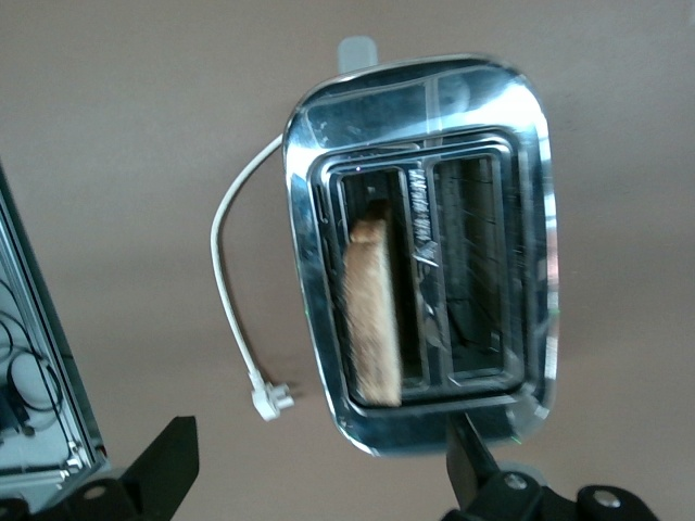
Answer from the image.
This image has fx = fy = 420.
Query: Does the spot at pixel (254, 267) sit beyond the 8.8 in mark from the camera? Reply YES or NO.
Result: YES.
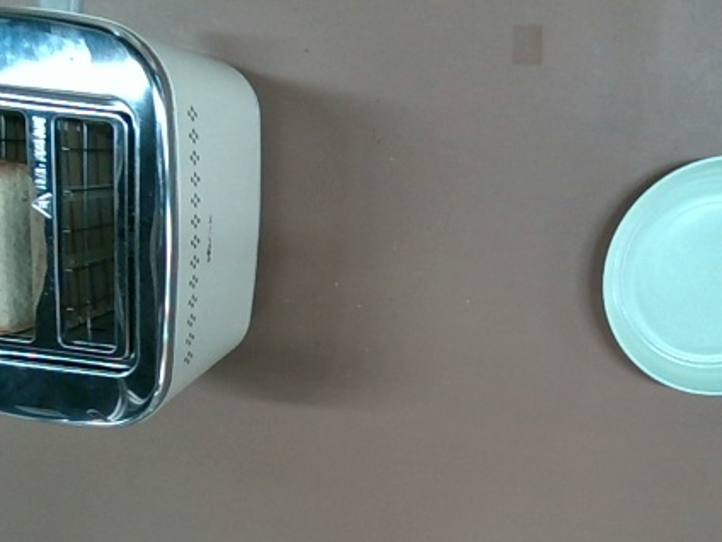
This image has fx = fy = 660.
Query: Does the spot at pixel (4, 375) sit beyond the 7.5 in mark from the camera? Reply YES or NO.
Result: YES.
